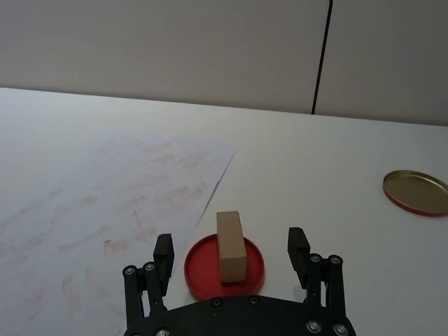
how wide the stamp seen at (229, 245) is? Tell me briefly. Somewhere near 20 millimetres.
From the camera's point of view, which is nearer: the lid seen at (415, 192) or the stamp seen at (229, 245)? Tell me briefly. The stamp, it seems.
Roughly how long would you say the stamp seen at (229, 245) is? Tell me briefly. My estimate is 54 millimetres.
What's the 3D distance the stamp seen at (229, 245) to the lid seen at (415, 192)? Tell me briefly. ~214 millimetres
